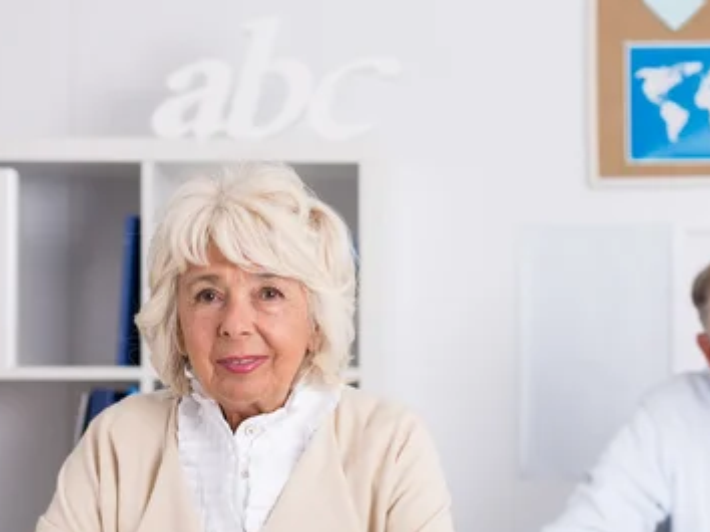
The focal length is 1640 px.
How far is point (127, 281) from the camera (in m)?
3.404
